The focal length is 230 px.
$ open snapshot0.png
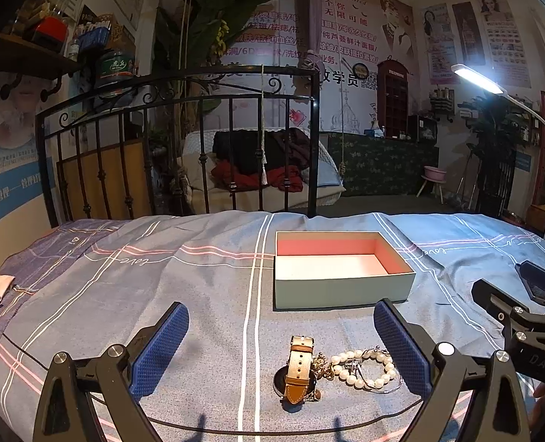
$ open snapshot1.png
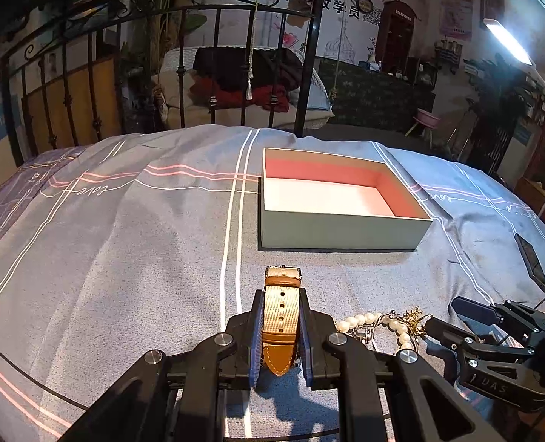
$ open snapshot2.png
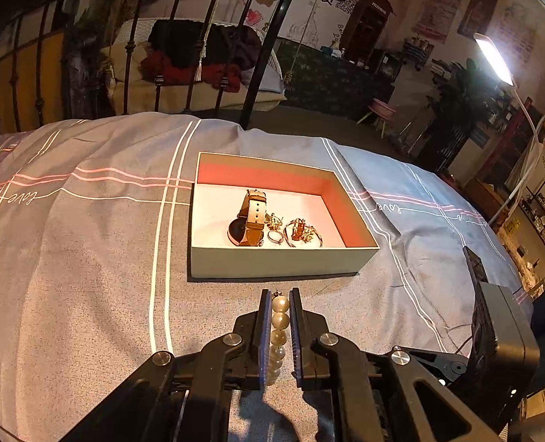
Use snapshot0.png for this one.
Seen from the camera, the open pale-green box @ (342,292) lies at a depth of 0.3 m.
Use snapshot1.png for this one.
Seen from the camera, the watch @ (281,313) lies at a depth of 0.1 m.
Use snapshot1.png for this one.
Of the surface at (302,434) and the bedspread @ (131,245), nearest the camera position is the surface at (302,434).
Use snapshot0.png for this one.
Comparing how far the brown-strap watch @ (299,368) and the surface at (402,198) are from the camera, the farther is the surface at (402,198).
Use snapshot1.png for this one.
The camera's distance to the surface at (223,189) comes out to 0.3 m.
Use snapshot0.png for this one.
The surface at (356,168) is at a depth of 2.5 m.
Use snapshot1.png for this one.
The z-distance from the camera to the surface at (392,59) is 2.2 m.
